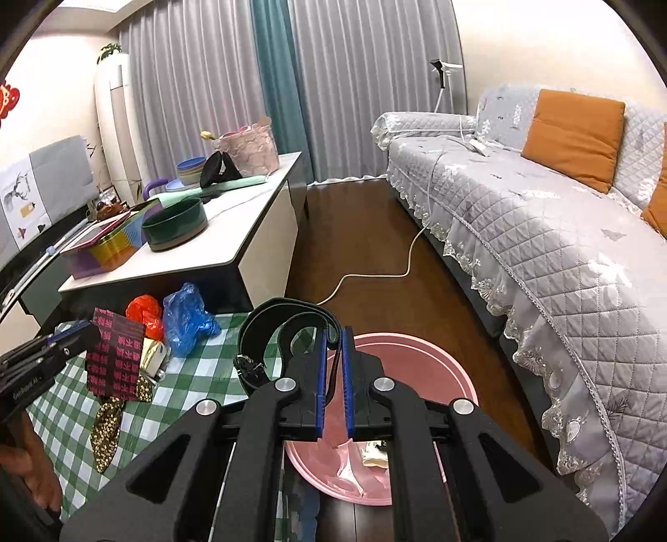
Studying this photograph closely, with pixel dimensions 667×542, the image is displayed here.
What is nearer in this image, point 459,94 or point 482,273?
point 482,273

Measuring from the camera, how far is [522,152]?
0.834m

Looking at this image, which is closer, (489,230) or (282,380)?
(282,380)

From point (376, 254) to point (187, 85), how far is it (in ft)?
7.206

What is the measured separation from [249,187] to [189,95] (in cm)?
187.0

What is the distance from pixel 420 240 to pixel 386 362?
877mm

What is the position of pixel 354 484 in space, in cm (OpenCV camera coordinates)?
(4.2, 40.7, 37.0)

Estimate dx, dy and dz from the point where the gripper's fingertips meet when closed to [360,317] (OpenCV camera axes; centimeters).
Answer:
(8.4, 10.2, 66.4)

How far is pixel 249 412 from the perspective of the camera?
0.208 ft

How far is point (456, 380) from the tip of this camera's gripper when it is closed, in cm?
26.2

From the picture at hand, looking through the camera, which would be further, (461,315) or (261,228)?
(461,315)

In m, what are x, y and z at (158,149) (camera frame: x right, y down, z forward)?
(-1.633, -1.159, 1.767)

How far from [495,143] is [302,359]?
5.241 feet

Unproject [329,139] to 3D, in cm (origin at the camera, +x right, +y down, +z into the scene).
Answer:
(-3.5, -114.0, 195.7)

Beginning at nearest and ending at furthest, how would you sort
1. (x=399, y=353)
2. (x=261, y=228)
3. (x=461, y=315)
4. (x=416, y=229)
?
1. (x=399, y=353)
2. (x=261, y=228)
3. (x=461, y=315)
4. (x=416, y=229)

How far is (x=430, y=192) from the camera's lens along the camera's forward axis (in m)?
0.870

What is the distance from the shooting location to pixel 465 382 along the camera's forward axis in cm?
28.1

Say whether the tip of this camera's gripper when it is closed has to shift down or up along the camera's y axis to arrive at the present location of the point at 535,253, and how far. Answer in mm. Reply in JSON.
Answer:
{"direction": "up", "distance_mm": 73}

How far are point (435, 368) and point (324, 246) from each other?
0.935 meters

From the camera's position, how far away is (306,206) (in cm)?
149.8

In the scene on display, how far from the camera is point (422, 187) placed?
94.6cm

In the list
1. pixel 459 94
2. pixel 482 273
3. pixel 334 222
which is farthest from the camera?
pixel 459 94

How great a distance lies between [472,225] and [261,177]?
24.69 inches

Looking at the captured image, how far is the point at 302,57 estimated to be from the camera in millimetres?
1497

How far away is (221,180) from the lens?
707 mm

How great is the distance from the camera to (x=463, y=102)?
1.602 meters

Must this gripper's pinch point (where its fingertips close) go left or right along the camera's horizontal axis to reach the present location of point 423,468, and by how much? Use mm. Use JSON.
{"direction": "right", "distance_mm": 19}
